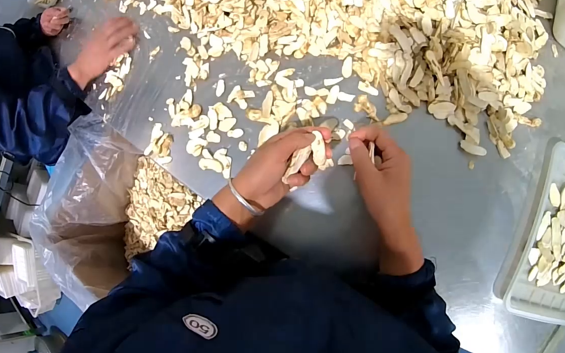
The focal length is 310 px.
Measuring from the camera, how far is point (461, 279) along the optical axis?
15.43 inches

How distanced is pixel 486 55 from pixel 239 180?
0.387 metres

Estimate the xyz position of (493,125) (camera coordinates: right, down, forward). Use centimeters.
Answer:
(31.7, -6.0, 38.0)

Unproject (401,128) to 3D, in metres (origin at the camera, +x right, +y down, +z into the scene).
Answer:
(0.176, -0.066, 0.431)

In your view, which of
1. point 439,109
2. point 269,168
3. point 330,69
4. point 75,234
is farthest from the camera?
point 75,234

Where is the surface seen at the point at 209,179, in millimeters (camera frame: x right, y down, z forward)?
(-117, 6, 492)

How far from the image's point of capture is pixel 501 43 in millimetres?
353

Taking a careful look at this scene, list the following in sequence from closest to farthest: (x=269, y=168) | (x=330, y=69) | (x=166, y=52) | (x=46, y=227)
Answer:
(x=269, y=168) < (x=330, y=69) < (x=166, y=52) < (x=46, y=227)

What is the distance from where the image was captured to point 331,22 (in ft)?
1.419

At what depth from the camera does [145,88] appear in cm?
54.4

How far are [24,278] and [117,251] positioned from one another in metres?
0.976

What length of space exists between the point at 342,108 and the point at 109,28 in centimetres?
51.7

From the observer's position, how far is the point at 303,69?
18.51 inches

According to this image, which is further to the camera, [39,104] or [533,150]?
[39,104]

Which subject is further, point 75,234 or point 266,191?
point 75,234

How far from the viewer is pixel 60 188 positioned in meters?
0.665

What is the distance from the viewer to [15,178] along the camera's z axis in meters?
1.422

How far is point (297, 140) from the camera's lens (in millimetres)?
373

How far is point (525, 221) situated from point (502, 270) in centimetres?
8.2

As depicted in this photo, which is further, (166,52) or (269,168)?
(166,52)

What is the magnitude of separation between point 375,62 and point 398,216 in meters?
0.226

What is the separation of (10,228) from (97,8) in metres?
1.498

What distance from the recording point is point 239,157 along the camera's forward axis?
0.483m
